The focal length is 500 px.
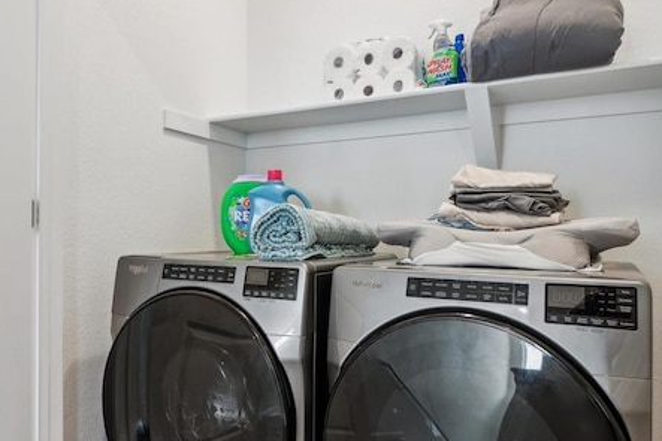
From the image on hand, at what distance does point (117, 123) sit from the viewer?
1589 millimetres

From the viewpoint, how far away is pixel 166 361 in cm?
127

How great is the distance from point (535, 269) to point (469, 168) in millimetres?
423

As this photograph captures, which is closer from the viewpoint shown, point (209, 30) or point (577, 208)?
point (577, 208)

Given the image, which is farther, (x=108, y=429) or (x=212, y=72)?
(x=212, y=72)

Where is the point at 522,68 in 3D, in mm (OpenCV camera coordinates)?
(536, -427, 1475)

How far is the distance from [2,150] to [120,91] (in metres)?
0.47

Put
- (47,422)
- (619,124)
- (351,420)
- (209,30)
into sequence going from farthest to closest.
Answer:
(209,30), (619,124), (47,422), (351,420)

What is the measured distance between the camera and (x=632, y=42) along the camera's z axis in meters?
1.68

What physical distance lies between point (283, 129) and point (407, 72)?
597 mm

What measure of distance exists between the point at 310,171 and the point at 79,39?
97 centimetres

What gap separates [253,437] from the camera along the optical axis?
1.16 metres

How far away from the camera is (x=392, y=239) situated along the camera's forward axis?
1.37 meters

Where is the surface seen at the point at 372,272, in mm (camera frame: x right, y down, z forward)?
(93, 121, 1140)

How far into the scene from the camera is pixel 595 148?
66.5 inches

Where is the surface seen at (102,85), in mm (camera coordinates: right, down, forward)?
(-720, -421, 1543)

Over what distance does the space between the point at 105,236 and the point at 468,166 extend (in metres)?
1.13

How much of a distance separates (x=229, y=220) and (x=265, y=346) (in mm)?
645

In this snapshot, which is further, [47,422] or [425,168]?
[425,168]

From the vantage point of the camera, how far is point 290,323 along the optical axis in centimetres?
117

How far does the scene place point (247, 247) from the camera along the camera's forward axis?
1.67 meters

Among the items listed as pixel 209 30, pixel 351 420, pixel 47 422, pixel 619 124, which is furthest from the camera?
pixel 209 30

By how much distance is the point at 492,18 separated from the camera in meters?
1.49
